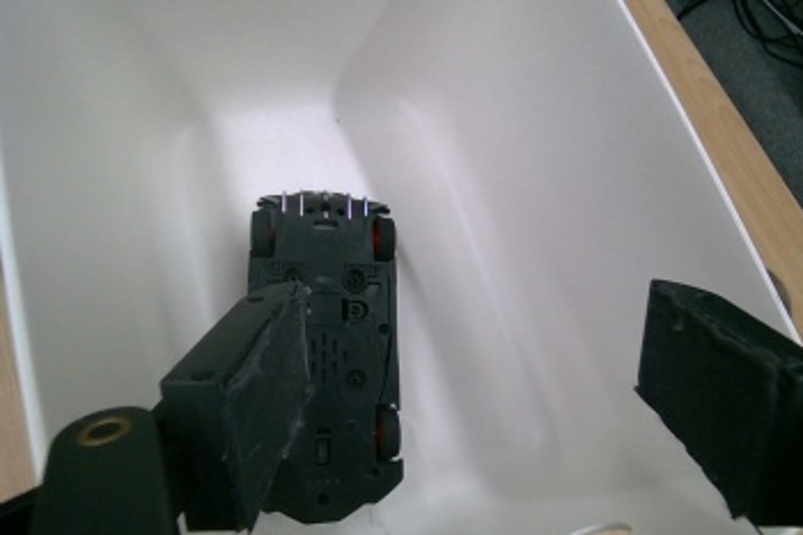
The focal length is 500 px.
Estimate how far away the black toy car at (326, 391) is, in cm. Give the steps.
Physical size ≈ 14.3 cm
Opposite edges: (319, 193), (331, 519)
Apparent size = √((331 - 319)² + (519 - 193)²) = 326 px
Depth = focal length × physical size / apparent size = 500 × 14.3 / 326 = 21.9 cm
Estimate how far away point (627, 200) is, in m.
0.203
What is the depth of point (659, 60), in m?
0.397
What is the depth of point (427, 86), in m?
0.292
